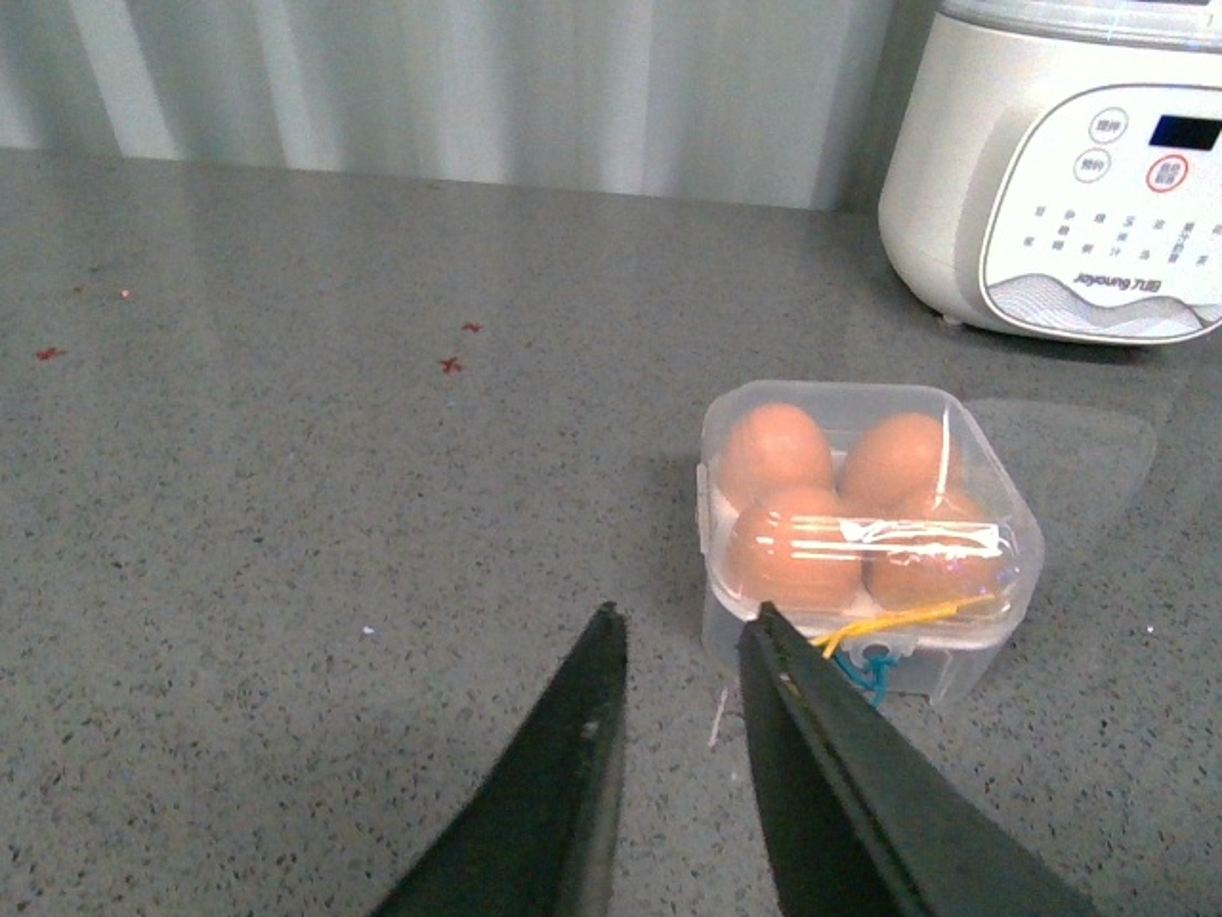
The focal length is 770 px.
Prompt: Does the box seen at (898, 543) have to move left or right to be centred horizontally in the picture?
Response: Left.

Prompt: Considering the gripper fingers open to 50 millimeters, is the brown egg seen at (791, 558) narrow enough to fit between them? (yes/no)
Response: Yes.

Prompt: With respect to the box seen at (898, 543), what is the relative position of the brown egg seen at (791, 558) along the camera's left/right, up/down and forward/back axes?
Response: 31 millimeters to the left / 5 millimeters down / 2 millimeters forward.

